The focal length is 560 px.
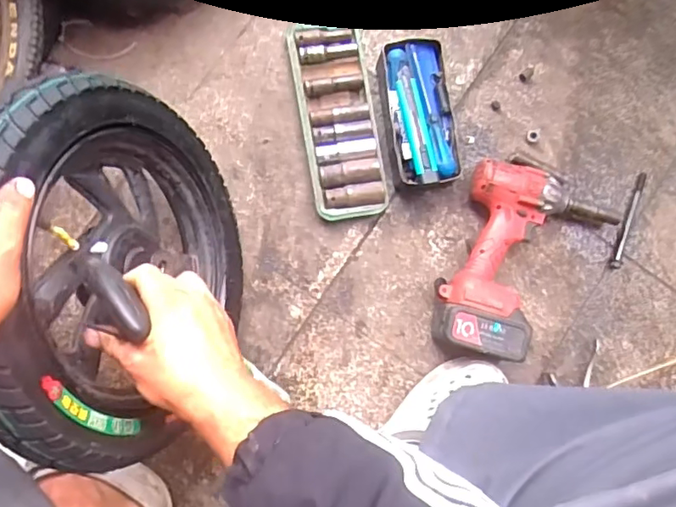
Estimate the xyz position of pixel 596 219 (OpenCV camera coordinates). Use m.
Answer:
(0.343, -0.046, 0.738)

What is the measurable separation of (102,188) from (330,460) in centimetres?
33.6

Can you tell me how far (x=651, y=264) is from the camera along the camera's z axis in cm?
77.3

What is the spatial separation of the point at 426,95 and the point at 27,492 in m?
0.63

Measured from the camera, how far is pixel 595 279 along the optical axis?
765 mm

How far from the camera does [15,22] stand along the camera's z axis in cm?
64.6

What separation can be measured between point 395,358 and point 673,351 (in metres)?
0.38

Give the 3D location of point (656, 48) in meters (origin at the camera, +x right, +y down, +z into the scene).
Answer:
(0.458, -0.294, 0.798)

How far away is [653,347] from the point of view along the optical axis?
75.8cm

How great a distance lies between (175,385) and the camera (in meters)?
0.41

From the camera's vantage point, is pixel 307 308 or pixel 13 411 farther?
pixel 307 308

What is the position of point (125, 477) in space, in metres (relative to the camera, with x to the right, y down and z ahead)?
(-0.249, 0.262, 0.655)

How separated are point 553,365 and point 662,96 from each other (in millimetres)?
418

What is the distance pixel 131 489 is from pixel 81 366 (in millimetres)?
227

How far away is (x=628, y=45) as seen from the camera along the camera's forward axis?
0.80 meters

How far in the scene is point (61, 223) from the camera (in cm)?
73.3

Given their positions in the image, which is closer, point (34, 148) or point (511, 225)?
point (34, 148)

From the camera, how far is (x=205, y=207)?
2.148 feet

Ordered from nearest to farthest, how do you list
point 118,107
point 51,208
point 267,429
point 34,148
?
1. point 267,429
2. point 34,148
3. point 118,107
4. point 51,208

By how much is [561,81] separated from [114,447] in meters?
0.72

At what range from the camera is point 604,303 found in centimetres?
76.2

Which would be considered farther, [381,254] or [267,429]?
[381,254]

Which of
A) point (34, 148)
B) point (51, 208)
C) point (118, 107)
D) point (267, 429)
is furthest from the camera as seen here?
point (51, 208)
